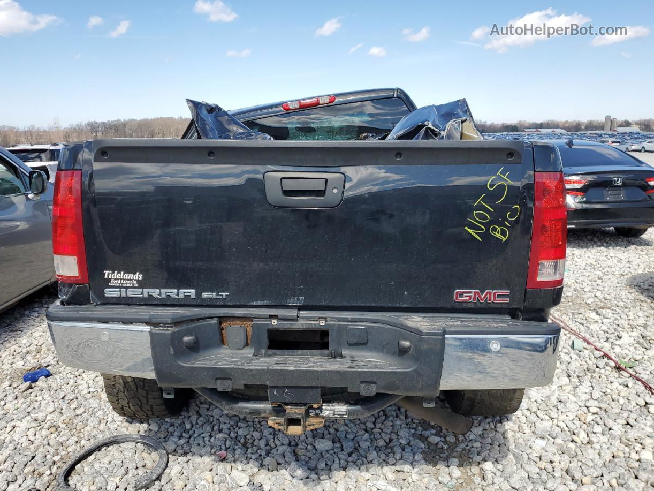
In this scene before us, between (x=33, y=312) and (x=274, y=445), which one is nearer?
(x=274, y=445)

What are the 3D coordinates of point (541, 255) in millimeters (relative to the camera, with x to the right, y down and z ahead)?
(979, 44, 2163)

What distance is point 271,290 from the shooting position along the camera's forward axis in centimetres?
220

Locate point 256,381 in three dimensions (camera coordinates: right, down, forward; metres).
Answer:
(-0.31, 0.60, 2.08)

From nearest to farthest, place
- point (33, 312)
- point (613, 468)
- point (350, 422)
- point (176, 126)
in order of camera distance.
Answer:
point (613, 468) < point (350, 422) < point (33, 312) < point (176, 126)

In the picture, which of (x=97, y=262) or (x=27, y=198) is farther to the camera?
(x=27, y=198)

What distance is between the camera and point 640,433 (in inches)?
115

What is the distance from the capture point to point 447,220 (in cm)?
213

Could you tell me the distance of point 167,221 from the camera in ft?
7.03

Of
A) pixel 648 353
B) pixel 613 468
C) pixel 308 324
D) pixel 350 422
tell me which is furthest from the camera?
pixel 648 353

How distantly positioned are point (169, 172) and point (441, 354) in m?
1.46

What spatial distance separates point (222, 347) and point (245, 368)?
186 millimetres

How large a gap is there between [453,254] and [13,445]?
2.76m

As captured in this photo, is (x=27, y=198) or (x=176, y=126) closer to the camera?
(x=27, y=198)

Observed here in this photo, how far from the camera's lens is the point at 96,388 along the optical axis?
3.40 meters

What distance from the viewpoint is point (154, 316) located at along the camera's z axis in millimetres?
2099

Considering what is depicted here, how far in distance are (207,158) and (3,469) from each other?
2.08 m

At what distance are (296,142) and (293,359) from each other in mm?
980

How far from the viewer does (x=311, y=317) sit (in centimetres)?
217

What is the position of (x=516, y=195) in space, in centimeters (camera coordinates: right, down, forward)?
(84, -22, 211)

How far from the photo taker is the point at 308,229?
7.06 ft

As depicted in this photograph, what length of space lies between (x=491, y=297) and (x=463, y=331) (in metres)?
0.26

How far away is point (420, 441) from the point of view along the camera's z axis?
2.87 meters
